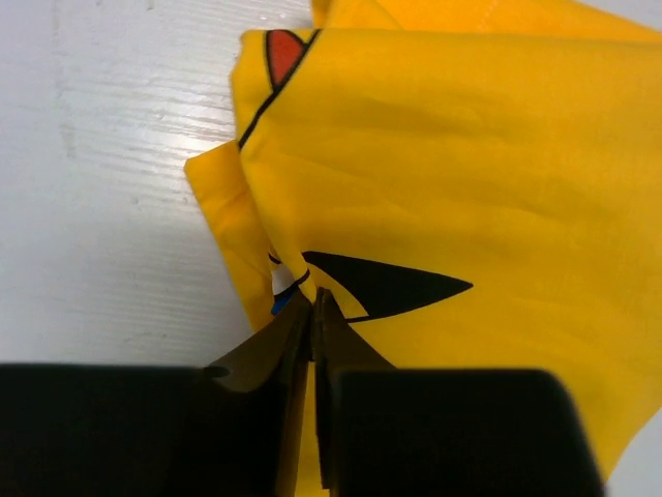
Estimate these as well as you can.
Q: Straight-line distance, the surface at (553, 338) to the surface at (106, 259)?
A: About 17.6 cm
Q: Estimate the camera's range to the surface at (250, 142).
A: About 12.0 cm
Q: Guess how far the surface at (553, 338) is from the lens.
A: About 15.7 cm
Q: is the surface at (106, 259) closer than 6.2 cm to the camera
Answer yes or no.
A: No
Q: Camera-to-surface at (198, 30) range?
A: About 15.2 cm
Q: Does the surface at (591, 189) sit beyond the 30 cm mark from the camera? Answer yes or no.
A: No
